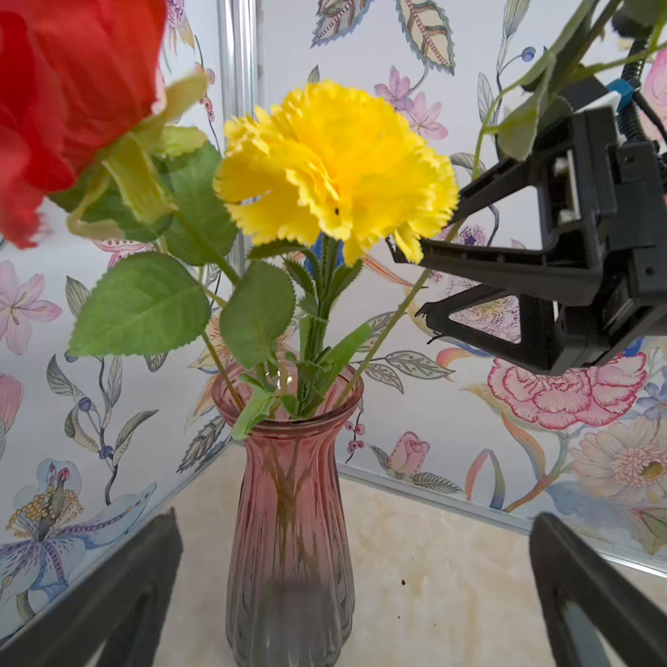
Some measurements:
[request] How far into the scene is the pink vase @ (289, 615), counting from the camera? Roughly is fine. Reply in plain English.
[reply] Measured from the camera, the pink vase @ (289, 615) is 259mm away.
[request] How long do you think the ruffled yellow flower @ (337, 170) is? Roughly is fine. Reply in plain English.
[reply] The overall length of the ruffled yellow flower @ (337, 170) works out to 71mm.
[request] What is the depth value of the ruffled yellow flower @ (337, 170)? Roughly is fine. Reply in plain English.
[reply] The z-distance from the camera to the ruffled yellow flower @ (337, 170) is 106mm.
